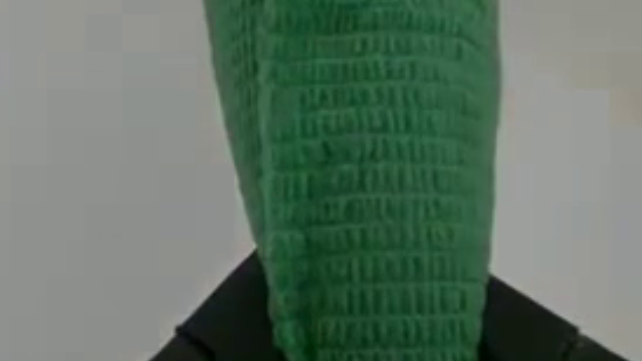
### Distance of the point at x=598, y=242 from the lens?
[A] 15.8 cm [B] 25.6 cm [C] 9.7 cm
B

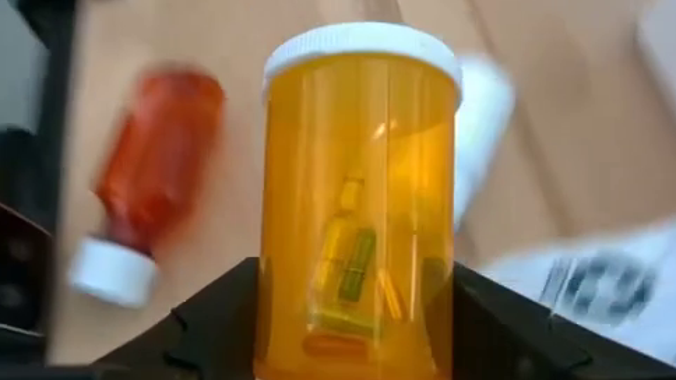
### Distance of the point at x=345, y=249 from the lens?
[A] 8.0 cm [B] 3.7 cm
A

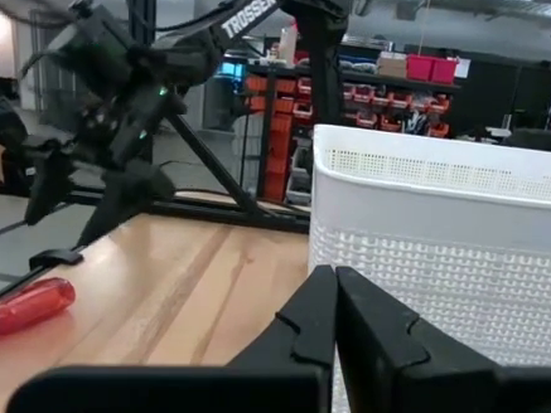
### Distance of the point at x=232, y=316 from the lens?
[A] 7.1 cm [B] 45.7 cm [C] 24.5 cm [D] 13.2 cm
B

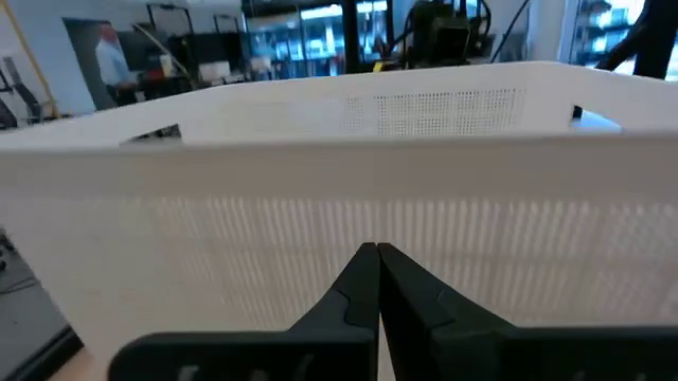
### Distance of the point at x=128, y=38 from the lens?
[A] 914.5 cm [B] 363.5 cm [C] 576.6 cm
B

